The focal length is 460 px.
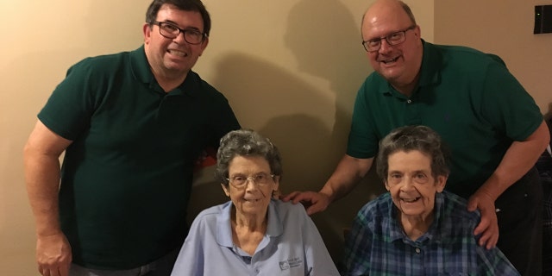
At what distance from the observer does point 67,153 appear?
168 cm

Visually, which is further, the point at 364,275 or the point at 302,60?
the point at 302,60

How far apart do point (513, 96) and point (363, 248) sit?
0.79m

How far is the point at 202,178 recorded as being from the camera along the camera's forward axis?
2094 millimetres

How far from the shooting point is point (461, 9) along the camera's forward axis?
261 cm

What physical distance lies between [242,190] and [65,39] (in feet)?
3.29

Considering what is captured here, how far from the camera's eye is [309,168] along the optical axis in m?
2.15

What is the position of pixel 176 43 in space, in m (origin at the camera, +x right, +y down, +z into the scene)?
(-0.35, -0.33, 1.59)

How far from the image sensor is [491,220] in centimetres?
159

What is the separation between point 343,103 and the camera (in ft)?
6.93

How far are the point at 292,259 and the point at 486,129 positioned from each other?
90cm

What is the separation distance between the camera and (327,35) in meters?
2.03

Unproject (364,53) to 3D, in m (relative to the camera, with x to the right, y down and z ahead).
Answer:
(0.40, -0.39, 2.07)

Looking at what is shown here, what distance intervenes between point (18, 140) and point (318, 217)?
1.37 m

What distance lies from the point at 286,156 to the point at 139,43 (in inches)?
32.3

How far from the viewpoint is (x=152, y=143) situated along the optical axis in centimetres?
168

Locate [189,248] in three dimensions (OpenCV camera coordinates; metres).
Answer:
(-0.29, 0.37, 1.53)

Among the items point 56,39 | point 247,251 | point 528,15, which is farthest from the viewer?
point 528,15

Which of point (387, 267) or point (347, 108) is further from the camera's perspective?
point (347, 108)

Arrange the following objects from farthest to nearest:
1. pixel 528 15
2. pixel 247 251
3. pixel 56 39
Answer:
pixel 528 15, pixel 56 39, pixel 247 251

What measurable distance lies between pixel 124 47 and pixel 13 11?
43 centimetres

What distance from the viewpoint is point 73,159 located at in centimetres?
167
